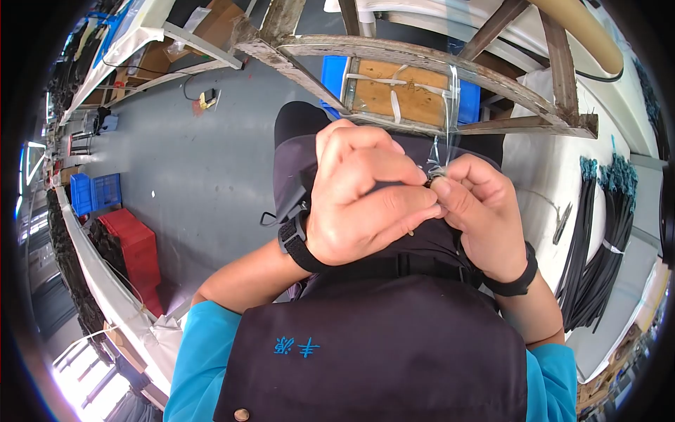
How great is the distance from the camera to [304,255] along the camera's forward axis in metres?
0.197

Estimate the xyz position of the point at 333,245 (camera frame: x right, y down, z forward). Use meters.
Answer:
(-0.010, 0.021, 0.149)

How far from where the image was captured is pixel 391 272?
0.250m

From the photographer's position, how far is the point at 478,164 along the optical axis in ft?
0.488

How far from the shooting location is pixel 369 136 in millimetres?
133

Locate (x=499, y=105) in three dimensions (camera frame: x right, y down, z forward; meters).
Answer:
(0.605, -0.437, 0.628)

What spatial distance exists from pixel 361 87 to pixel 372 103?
6.1cm

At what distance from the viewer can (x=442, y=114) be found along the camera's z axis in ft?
1.776

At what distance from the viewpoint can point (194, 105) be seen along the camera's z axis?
100.0 centimetres

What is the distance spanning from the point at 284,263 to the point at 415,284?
0.415 feet

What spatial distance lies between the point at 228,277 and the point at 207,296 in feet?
0.187

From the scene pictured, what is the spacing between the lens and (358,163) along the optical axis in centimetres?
11.8

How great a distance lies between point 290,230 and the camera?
19.9 cm

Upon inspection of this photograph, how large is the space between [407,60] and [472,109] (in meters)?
0.591

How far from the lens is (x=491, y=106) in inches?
26.41

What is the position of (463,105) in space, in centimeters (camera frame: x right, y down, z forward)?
(36.6, -34.9, 55.5)
